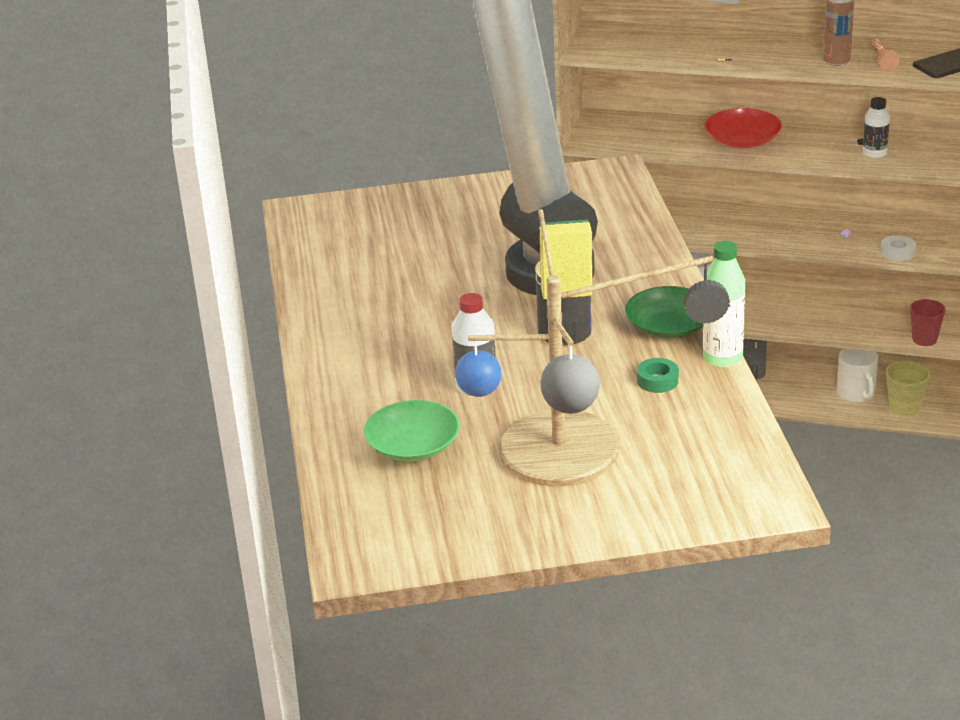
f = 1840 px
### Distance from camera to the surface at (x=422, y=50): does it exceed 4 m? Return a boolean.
True

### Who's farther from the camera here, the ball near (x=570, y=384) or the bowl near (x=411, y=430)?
The bowl

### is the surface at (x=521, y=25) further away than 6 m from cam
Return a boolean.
False

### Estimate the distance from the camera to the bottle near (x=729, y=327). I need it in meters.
Around 2.41 m

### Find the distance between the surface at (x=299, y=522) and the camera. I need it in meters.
Around 3.70 m

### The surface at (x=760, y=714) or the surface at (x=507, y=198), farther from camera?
The surface at (x=760, y=714)

